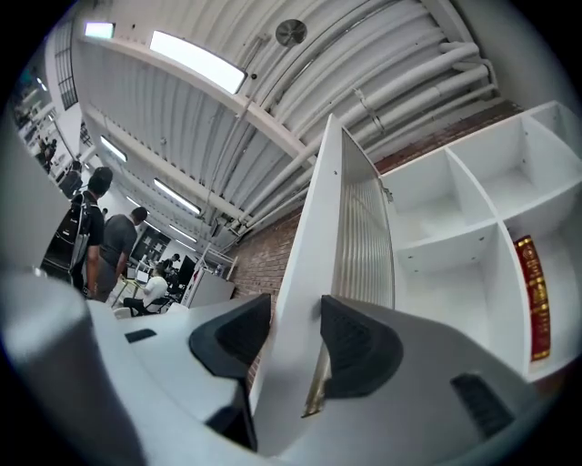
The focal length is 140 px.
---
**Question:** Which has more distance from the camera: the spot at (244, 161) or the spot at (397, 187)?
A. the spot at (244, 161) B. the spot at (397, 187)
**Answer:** A.

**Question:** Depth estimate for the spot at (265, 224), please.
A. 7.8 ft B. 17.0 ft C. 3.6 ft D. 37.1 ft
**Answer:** A.

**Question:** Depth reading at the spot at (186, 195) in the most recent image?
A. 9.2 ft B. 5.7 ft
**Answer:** A.

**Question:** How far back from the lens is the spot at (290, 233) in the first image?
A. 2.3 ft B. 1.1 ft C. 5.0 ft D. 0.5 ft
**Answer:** C.

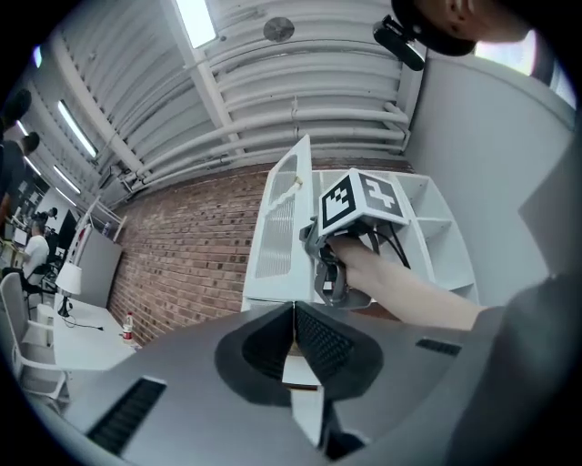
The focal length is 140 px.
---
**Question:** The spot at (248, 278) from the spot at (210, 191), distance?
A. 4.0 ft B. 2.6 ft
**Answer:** A.

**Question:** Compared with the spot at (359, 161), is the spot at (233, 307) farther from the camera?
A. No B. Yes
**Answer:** A.

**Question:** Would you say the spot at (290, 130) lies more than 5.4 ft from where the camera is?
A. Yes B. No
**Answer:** B.

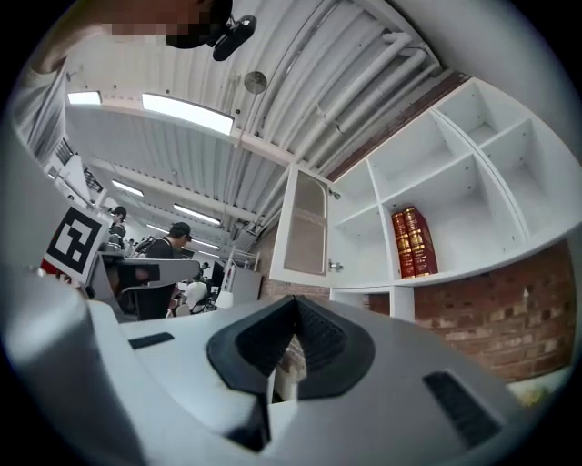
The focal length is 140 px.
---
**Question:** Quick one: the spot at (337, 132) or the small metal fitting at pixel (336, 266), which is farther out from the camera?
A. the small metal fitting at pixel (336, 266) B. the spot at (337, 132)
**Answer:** B.

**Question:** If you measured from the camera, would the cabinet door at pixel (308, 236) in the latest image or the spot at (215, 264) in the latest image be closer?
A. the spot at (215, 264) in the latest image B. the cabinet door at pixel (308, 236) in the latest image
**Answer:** B.

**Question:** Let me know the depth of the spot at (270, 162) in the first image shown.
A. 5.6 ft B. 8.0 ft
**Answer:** A.

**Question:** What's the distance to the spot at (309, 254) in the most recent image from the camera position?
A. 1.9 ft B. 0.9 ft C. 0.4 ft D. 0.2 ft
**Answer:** A.

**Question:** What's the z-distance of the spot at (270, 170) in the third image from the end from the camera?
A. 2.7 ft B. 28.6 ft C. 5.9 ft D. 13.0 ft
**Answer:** C.

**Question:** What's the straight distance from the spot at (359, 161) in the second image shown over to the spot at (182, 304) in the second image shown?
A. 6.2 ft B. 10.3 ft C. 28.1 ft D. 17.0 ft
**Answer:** A.

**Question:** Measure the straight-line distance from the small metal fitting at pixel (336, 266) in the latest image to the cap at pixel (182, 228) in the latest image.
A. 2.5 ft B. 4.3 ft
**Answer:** B.

